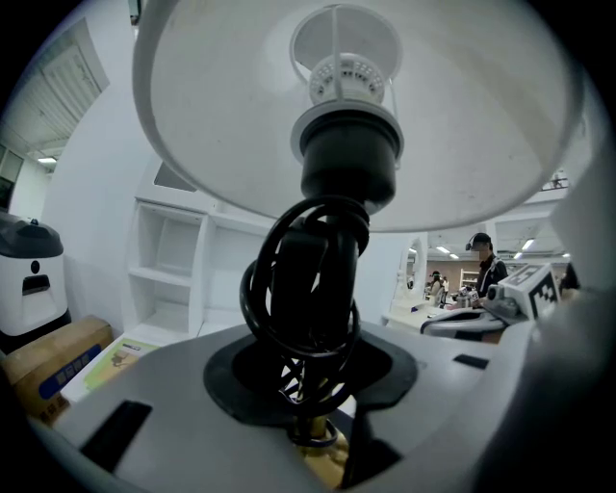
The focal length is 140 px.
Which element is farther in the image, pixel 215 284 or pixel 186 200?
pixel 215 284

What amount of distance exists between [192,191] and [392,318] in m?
1.669

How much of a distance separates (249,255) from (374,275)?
1006 millimetres

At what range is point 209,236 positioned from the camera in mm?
543

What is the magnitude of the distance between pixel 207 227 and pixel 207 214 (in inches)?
2.16

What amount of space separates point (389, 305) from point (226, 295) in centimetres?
144.8

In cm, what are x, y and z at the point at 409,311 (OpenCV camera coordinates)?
(102.9, 66.6, 122.3)

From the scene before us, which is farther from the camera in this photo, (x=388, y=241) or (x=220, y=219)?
(x=388, y=241)

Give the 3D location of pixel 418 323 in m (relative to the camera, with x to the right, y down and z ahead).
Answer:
(0.962, 0.674, 1.000)

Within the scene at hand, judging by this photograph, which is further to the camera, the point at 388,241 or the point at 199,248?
the point at 388,241

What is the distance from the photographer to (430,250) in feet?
14.373

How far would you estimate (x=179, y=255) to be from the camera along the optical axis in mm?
575

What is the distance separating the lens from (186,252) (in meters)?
0.591

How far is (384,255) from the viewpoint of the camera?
124.4 centimetres

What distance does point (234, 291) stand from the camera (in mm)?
706

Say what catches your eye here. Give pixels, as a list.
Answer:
- shade [462, 116]
- black cord [306, 290]

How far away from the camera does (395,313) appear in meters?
1.255

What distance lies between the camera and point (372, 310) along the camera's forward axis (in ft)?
3.849
